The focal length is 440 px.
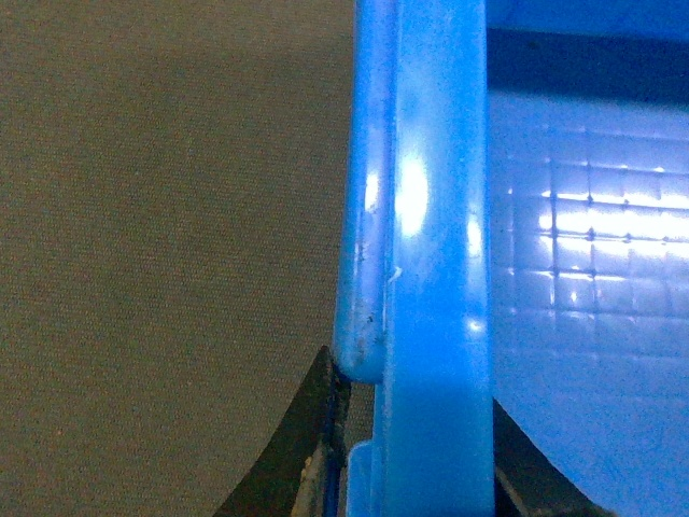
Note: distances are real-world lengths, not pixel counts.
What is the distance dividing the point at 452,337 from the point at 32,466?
0.24m

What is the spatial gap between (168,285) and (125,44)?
0.16 meters

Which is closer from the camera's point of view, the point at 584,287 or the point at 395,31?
the point at 395,31

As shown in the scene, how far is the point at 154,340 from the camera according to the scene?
0.743ft

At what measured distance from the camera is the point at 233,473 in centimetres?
21.4

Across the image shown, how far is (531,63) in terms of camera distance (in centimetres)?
26.1

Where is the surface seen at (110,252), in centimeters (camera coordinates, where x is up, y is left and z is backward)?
(0.9, 13.3, -23.5)

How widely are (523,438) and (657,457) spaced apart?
0.20 metres

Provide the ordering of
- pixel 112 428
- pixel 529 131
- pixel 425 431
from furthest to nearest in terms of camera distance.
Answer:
pixel 529 131 → pixel 112 428 → pixel 425 431

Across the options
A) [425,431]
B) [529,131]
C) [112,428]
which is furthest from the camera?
[529,131]

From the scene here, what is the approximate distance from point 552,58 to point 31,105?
31.0 centimetres

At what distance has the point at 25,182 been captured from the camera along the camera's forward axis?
241mm

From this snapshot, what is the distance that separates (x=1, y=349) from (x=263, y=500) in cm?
22.9

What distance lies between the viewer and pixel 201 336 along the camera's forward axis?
0.23 meters

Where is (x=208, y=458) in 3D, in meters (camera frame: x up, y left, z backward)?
(-0.095, 0.073, -0.216)

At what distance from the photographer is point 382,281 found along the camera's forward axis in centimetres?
6.7

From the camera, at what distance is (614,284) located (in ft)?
0.78

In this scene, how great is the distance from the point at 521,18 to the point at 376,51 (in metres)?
0.23

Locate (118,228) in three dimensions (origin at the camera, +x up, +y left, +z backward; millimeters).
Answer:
(22, 130, -239)

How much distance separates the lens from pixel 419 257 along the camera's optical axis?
0.07 metres

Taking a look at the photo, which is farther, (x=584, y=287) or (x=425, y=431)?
(x=584, y=287)

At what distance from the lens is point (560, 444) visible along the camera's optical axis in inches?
8.48

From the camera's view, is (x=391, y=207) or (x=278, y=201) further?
(x=278, y=201)
